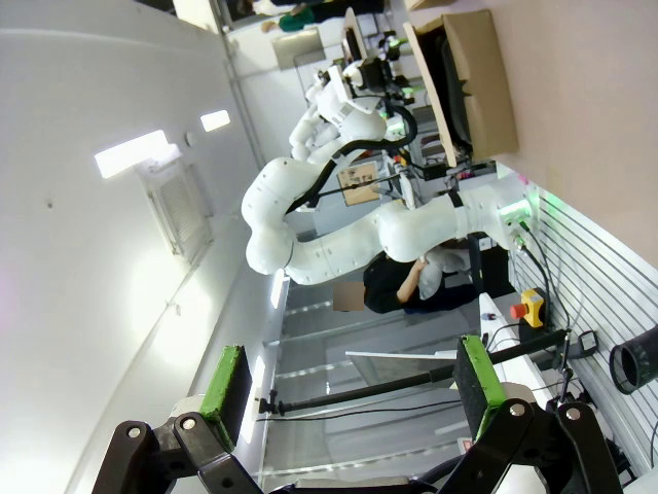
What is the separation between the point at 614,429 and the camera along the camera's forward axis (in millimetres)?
546

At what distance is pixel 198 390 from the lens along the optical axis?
8.333ft

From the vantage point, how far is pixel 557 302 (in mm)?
798

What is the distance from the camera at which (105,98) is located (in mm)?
2196

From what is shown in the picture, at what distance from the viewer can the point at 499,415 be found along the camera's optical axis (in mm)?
95

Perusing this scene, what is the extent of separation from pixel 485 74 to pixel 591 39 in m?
0.24

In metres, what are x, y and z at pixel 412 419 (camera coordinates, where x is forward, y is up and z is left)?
(3.336, -1.592, -0.812)

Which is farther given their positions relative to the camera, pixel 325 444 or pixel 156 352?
pixel 325 444

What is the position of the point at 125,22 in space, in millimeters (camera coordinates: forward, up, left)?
(2529, 2070, 1807)

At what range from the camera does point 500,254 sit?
2.23 m

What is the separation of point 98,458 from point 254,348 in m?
2.33

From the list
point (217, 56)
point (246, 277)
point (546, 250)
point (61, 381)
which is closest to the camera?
point (546, 250)

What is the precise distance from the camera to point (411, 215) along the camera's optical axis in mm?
863

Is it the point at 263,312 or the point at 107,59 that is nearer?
the point at 107,59

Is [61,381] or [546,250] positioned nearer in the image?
[546,250]

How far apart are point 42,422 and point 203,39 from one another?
16.088ft

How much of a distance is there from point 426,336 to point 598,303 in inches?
138.08

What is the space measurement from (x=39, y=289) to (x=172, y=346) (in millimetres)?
1121

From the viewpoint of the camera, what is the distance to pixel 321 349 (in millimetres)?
4183

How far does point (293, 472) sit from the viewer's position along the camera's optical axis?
9.967 feet

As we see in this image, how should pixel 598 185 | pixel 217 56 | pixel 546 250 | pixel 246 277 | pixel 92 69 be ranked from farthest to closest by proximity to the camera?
1. pixel 217 56
2. pixel 246 277
3. pixel 92 69
4. pixel 546 250
5. pixel 598 185

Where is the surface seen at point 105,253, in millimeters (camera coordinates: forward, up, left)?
(1963, 7, 1332)

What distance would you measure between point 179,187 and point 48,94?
154.2 cm
